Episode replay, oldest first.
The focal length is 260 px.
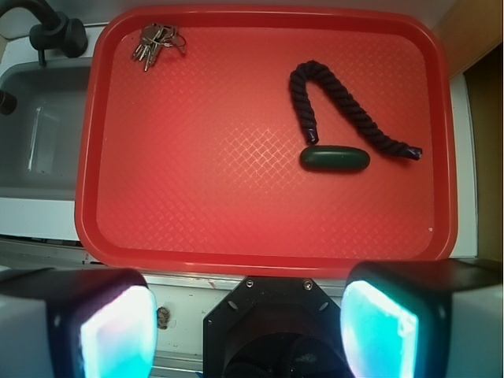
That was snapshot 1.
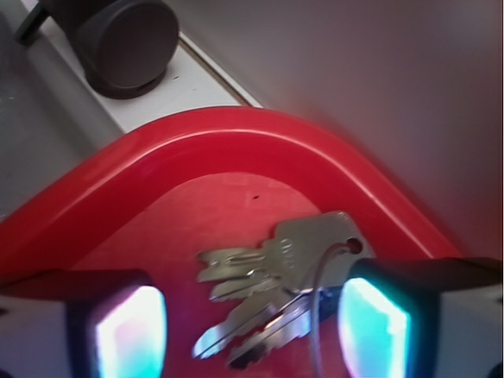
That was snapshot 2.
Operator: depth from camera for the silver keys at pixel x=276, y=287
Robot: Roughly 7.9 centimeters.
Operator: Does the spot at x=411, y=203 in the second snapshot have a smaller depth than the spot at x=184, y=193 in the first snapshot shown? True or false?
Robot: True.
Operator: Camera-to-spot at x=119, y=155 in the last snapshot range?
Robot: Roughly 7.4 centimeters.
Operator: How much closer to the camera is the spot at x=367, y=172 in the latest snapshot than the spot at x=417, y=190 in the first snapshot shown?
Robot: 19.8 centimeters.
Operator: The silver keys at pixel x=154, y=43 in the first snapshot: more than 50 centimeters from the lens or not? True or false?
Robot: False.
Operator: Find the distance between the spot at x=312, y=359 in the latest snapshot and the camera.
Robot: Roughly 7.6 centimeters.
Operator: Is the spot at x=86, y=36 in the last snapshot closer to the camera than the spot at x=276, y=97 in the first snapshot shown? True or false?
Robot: True.
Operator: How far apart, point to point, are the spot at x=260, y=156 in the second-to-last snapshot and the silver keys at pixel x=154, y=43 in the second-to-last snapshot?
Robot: Roughly 18.7 centimeters.
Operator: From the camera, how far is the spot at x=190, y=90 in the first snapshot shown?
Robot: Roughly 30.3 centimeters.
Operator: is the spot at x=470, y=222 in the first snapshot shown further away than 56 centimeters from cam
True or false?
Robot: False.
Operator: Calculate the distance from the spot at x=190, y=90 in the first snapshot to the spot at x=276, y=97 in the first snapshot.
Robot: Roughly 10.0 centimeters.
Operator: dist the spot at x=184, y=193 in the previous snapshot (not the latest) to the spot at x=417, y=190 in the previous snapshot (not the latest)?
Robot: Roughly 26.1 centimeters.
